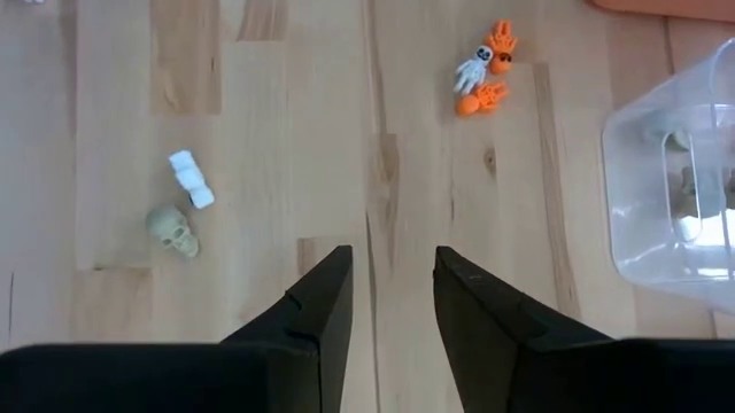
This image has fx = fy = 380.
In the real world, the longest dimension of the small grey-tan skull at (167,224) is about 0.034m.
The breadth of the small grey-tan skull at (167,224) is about 0.017m.
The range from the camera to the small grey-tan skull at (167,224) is 0.210m.
